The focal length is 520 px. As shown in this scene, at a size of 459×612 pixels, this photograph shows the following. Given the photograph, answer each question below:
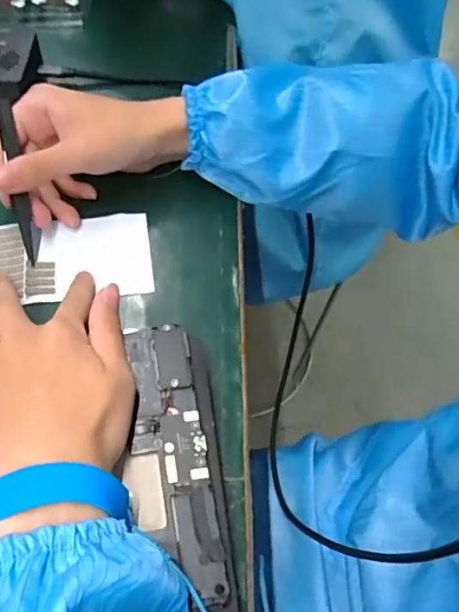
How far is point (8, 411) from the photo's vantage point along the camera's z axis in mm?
224

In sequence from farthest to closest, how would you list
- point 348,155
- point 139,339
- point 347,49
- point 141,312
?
point 347,49 > point 348,155 > point 141,312 > point 139,339

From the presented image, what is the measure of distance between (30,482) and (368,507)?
0.28 m

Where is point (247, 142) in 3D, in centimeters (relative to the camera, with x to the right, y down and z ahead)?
(1.1, -10.9, 36.5)

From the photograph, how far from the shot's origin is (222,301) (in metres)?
0.34

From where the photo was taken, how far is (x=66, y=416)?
8.94 inches

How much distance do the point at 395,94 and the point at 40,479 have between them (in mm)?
328

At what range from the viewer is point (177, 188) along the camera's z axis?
1.301 feet

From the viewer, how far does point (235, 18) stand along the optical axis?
20.92 inches

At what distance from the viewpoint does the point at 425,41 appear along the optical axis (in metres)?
0.53

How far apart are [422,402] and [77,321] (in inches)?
38.46

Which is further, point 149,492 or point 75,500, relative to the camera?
point 149,492

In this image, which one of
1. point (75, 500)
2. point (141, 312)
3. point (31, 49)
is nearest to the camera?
point (75, 500)

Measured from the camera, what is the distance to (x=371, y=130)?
1.231ft

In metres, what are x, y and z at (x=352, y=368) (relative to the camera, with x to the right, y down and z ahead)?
(0.249, 0.132, 1.100)

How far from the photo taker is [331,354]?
3.569ft

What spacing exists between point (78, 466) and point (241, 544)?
10.6 cm

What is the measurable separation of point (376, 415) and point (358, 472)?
0.69 m

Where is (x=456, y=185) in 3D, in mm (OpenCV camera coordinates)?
(157, -82, 391)

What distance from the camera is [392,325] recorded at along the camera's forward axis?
1065mm

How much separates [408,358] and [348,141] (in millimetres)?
797

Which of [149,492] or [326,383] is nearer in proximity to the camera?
[149,492]

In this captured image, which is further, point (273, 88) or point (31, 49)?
point (31, 49)
